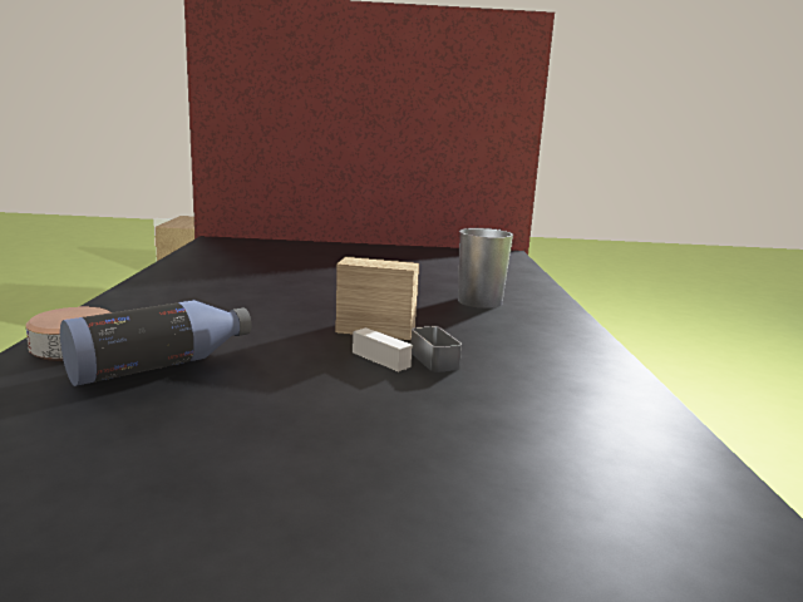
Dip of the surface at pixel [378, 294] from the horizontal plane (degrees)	90
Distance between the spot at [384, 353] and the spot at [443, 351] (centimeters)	6.3
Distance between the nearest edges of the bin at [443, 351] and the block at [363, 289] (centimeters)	3.5
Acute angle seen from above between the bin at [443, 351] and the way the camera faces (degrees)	23
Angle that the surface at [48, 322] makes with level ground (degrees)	1
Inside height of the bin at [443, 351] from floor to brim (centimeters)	2.7
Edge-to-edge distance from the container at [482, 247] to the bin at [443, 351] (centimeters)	19.3
